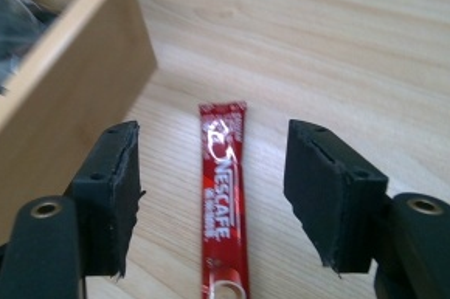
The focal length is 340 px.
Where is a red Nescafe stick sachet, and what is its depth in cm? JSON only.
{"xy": [222, 116], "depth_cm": 18.9}
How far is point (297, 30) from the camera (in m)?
0.223
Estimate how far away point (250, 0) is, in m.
0.242
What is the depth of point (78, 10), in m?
0.149
